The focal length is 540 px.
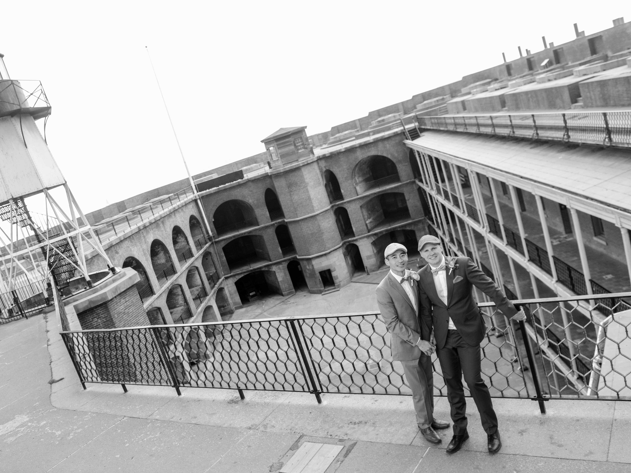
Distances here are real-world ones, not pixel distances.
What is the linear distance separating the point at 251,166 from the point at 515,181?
25.5m

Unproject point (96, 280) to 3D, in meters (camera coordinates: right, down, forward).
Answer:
(-5.38, 1.08, 12.96)

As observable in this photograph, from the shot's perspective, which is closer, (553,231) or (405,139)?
(553,231)

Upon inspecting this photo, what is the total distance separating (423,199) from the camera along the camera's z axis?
29729mm

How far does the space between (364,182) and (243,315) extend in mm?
10122

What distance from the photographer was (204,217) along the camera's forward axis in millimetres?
29045

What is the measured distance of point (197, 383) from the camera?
20.2 feet

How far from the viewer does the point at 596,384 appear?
6219 mm

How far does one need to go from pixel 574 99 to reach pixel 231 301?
1955 centimetres

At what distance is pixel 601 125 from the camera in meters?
10.7

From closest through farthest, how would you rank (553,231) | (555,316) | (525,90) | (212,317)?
(555,316) → (553,231) → (525,90) → (212,317)

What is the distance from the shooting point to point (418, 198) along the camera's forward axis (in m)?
29.6

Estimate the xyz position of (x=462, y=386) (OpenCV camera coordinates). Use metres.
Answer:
(1.00, 1.02, 3.70)

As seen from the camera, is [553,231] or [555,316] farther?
[553,231]

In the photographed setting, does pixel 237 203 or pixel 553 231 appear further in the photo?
pixel 237 203

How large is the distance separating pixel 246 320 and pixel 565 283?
28.4 ft

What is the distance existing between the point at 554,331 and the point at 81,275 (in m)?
11.9

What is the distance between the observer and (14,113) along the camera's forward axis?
40.8 ft

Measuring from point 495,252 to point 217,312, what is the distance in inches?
611

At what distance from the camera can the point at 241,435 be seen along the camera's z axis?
461 cm

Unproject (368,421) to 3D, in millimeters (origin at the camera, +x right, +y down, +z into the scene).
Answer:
(423, 1487, 4306)

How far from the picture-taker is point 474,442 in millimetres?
3688

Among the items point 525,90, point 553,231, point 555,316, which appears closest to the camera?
point 555,316
